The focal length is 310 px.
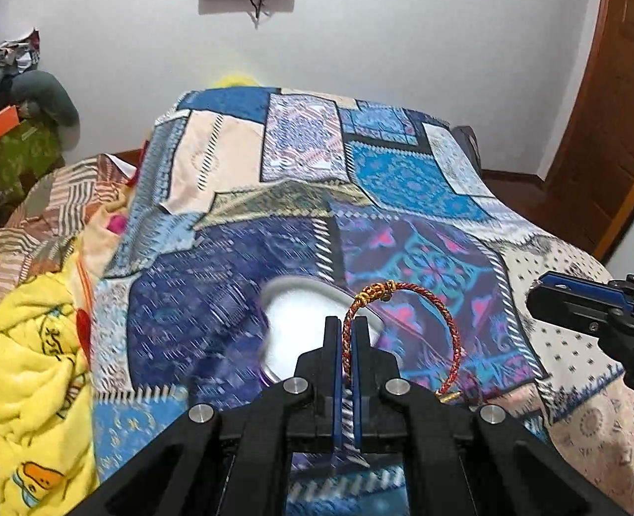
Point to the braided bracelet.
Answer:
[445, 327]

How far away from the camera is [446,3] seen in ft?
3.24

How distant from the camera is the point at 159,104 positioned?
3.871 feet

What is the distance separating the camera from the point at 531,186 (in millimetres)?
1816

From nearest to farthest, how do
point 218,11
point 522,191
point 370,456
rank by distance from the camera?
1. point 370,456
2. point 218,11
3. point 522,191

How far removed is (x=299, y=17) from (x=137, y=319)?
4.404 feet

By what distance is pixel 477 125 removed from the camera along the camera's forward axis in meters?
1.51

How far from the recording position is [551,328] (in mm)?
269

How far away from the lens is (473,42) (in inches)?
44.71

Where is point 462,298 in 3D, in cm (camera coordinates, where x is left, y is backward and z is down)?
(-14.6, -28.2, 4.2)

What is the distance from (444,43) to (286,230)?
4.872 ft

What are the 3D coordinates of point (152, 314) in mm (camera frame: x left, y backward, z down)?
(150, -244, 51)

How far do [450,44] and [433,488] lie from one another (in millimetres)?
1696

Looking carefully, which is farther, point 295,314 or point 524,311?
point 524,311

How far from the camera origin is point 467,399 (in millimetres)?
217

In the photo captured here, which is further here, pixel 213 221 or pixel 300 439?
pixel 213 221

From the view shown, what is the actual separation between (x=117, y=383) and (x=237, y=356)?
131 millimetres

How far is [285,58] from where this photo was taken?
3.796 feet
